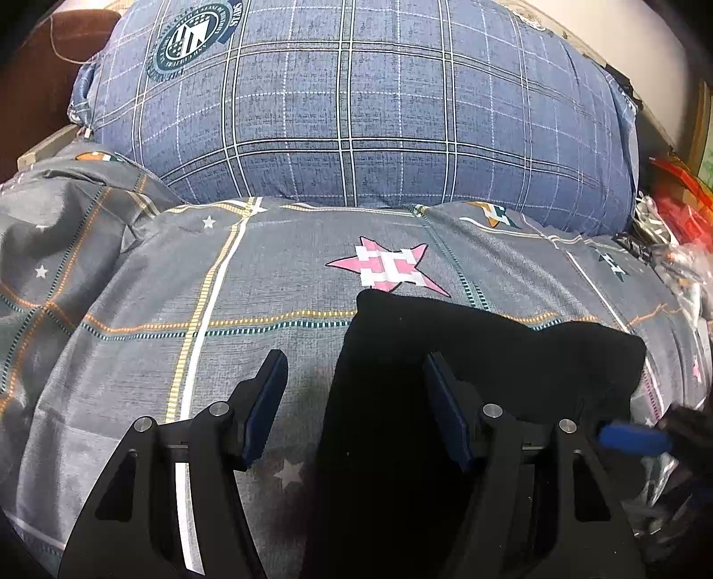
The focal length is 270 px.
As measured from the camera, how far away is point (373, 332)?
137 mm

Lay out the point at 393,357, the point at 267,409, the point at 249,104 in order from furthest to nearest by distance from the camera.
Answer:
the point at 249,104
the point at 393,357
the point at 267,409

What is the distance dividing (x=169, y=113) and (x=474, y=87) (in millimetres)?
456

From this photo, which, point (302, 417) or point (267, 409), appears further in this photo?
point (302, 417)

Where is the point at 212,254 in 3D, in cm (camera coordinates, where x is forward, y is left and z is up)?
(25.3, 14.5, 3.8)

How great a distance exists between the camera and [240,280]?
22.7cm

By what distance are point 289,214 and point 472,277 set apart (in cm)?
22.3

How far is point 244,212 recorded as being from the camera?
322 millimetres

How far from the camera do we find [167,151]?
289 millimetres

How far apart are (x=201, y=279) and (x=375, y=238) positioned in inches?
7.11

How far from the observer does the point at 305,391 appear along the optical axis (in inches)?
6.15

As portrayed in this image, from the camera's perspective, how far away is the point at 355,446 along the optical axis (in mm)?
110

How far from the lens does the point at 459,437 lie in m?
0.070

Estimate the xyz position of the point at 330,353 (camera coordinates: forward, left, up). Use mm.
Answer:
(178, 15, -40)

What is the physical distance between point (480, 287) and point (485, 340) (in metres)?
0.113

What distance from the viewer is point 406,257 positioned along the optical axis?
262mm

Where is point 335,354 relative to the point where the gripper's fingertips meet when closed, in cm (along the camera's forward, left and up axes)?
(4.6, 1.2, -0.6)

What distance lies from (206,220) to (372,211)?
21.6cm

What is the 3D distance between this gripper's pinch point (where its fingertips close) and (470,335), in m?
0.064

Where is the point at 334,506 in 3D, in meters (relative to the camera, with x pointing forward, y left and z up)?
(0.090, 0.008, -0.090)

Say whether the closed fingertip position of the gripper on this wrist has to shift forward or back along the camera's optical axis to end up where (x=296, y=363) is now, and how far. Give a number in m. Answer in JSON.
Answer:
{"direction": "forward", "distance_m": 0.039}

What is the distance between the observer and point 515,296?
22.9 centimetres

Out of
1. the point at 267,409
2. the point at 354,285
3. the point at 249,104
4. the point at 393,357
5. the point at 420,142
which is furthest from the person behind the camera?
the point at 420,142

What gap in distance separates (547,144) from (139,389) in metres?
0.638

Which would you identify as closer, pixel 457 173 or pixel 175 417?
pixel 175 417

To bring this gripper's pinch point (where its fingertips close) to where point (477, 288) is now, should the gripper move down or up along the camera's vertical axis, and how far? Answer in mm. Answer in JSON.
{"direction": "up", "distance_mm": 38}

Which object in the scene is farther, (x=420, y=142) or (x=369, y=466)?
(x=420, y=142)
